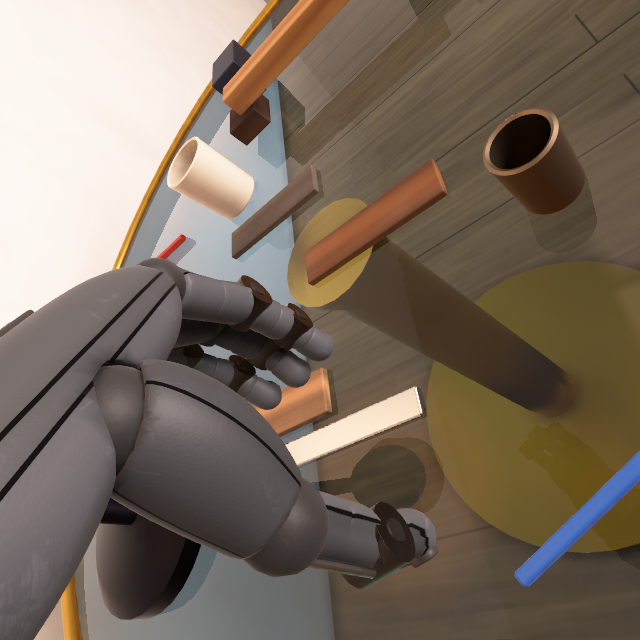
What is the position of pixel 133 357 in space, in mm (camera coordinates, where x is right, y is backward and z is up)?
(-33, -85, -7)

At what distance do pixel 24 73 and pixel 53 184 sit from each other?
334 mm

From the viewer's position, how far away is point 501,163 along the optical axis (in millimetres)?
302

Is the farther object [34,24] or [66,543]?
[34,24]

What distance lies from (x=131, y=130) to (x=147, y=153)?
0.08 metres

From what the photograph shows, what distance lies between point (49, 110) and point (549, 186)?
1294 mm

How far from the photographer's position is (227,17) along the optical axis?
226.2cm

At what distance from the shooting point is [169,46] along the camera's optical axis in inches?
69.12

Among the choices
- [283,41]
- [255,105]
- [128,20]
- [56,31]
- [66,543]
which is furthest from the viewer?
[128,20]

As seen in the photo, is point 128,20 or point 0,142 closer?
point 0,142

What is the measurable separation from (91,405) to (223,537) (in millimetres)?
32

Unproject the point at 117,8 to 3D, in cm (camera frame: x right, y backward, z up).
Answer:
(-68.2, -161.9, 104.9)

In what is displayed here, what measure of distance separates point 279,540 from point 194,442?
0.084ft

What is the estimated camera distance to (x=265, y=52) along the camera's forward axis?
56.2 cm

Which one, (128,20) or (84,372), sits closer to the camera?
(84,372)

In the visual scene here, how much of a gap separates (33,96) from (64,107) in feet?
0.24

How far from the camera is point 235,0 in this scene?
243.2cm

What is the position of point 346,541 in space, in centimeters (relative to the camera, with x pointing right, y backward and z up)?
(0.5, -10.0, -4.6)

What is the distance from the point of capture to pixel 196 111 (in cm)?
87.1

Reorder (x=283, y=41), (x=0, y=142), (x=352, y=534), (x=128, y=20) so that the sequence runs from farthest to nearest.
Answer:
(x=128, y=20) > (x=0, y=142) > (x=283, y=41) > (x=352, y=534)

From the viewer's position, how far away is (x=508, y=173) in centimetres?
27.6

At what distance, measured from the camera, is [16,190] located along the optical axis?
3.362 ft

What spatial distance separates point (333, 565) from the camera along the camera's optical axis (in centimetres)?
9.7
